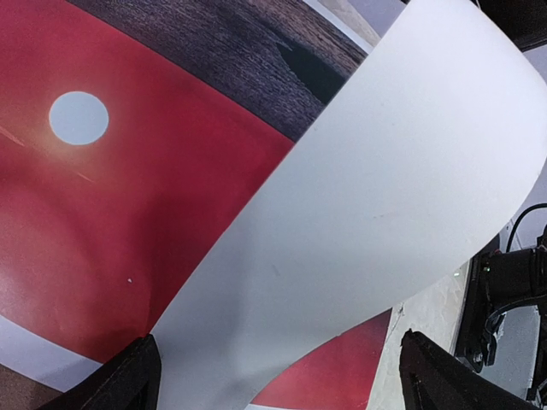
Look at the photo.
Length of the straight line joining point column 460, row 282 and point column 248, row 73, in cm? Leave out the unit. 26.5
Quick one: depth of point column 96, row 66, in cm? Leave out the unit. 10.7
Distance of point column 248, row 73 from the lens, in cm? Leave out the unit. 15.4
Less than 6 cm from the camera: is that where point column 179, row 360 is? No.
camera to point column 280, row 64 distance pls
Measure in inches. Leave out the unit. 6.7
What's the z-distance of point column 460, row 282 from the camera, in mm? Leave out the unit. 252
